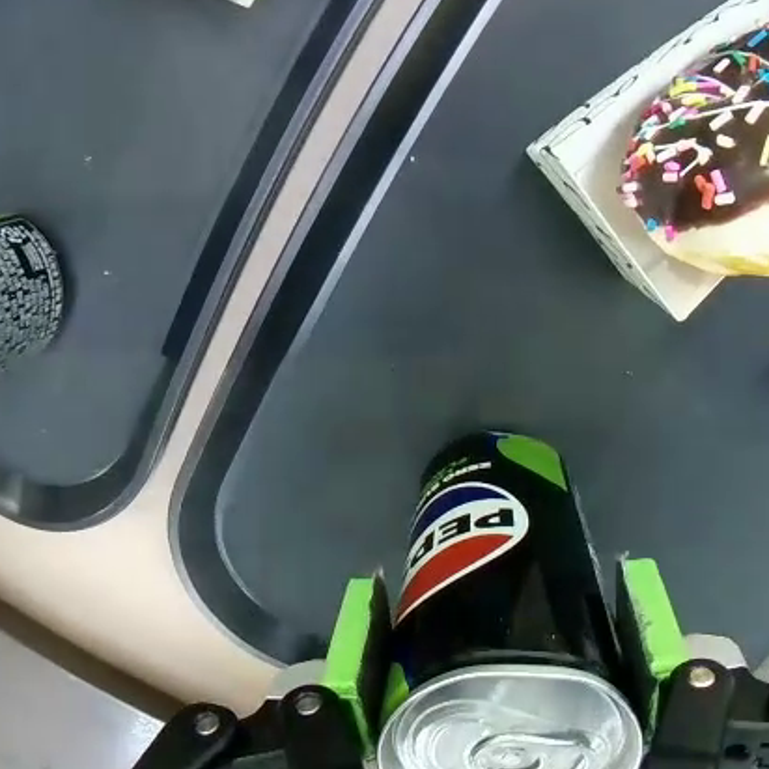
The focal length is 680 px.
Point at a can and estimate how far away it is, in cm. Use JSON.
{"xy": [514, 734], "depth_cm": 10.8}
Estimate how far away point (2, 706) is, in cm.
27.9
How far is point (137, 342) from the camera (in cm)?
20.9
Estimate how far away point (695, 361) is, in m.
0.214
